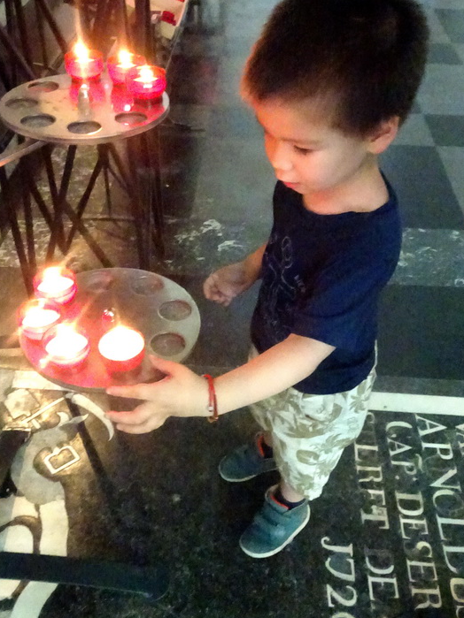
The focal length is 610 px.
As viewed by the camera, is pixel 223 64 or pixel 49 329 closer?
pixel 49 329

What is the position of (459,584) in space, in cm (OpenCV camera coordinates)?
(48, 59, 131)

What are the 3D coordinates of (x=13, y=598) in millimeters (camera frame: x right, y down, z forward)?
(-452, 601, 1255)

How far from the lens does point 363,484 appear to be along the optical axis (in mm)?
1484

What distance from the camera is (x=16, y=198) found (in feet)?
7.98

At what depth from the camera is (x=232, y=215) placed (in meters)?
2.44

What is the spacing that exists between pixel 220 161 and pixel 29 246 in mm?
1175

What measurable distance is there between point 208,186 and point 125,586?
1.75 metres

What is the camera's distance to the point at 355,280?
888 millimetres

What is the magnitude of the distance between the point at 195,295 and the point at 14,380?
65cm

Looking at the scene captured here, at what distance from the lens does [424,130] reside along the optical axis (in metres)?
3.01

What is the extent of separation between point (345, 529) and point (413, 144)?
81.1 inches

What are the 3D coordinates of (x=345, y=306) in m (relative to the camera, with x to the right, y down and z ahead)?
(0.16, 0.00, 0.89)

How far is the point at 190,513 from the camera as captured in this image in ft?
4.66

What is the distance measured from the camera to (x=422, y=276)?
85.2 inches

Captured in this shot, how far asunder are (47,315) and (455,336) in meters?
1.41

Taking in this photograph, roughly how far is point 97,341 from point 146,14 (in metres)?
1.04

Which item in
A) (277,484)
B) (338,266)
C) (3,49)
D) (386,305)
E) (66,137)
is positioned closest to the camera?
(338,266)

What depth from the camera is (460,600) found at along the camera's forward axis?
1.29 metres

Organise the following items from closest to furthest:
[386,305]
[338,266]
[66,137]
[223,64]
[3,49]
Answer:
[338,266] < [66,137] < [386,305] < [3,49] < [223,64]

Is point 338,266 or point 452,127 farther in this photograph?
point 452,127

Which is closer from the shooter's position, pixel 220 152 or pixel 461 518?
pixel 461 518

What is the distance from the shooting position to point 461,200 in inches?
101
